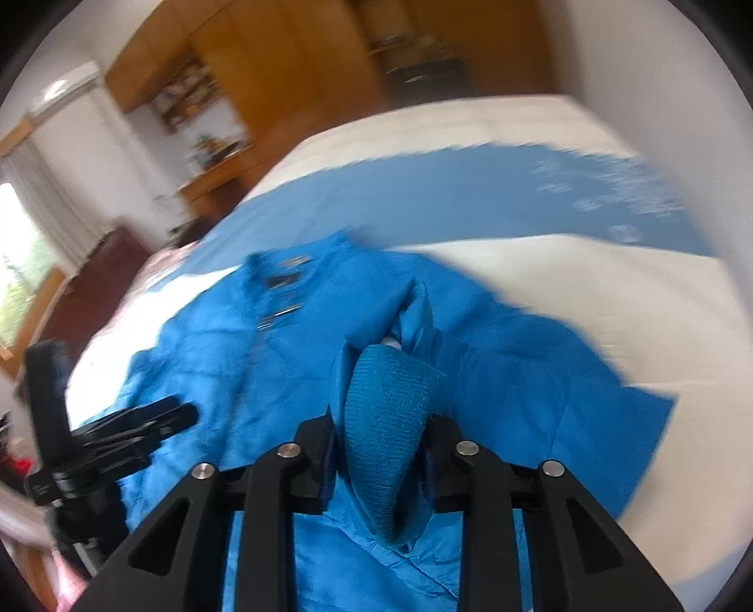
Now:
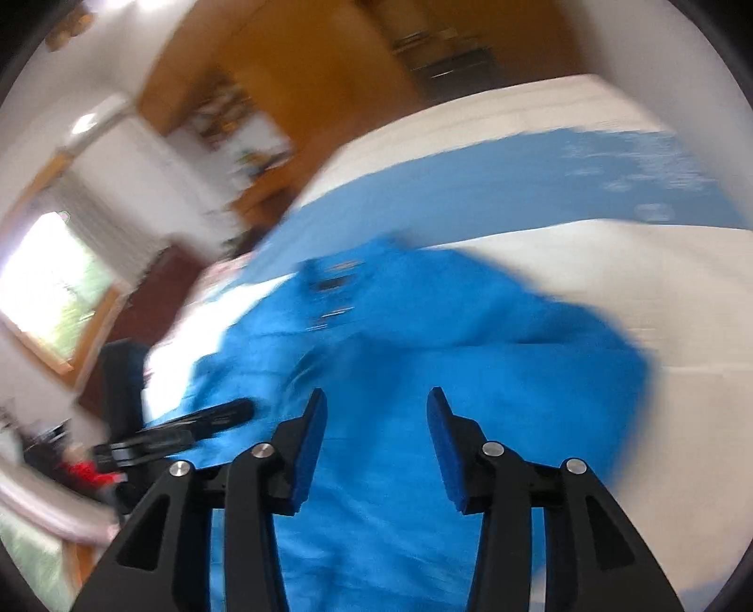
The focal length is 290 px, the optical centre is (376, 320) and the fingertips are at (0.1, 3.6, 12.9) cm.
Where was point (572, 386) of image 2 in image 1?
[548, 401]
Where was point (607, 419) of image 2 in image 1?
[584, 434]
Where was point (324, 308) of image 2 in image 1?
[270, 305]
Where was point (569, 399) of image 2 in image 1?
[544, 414]
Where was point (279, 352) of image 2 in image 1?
[219, 351]
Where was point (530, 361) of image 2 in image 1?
[500, 371]
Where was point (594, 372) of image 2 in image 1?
[569, 387]
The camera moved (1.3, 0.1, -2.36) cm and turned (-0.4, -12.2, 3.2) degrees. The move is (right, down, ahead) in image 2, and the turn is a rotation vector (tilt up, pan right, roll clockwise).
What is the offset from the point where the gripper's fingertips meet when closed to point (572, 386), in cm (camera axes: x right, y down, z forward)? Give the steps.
Match in image 1: (548, 401)
Lens distortion: too large to triangulate
Depth: about 14.6 cm
Right of the camera: about 12.2 cm
Down from the camera: about 4.1 cm
From the fingertips = (right, down, depth) - fingertips = (12.2, 4.1, 14.6) - (0.1, 3.6, 12.9) = (12.1, 0.5, 1.7) cm
Between the fingers? no
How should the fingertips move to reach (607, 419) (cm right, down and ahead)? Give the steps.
Match in image 1: (584, 434)
Lens distortion: large, but it mostly cancels out here
Corrected for the turn = (584, 434) rotated by (0.4, 12.2, -3.2) degrees = (704, 439)
Disparity in x = 704 - 607 = 97 px
Pixels from centre = 704 - 376 = 328 px
Depth = (focal length * move right - pixels from centre * move ahead) / disparity = (290 * 1.3 - 328 * (-2.36)) / 97 = (377 - (-774.08)) / 97 = 1151.08 / 97 = 11.9 cm
Right of the camera: about 13.2 cm
Down from the camera: about 5.7 cm
From the fingertips = (right, down, depth) - fingertips = (13.2, 5.7, 11.9) - (0.1, 3.6, 12.9) = (13.1, 2.1, -1.0) cm
Between the fingers? no
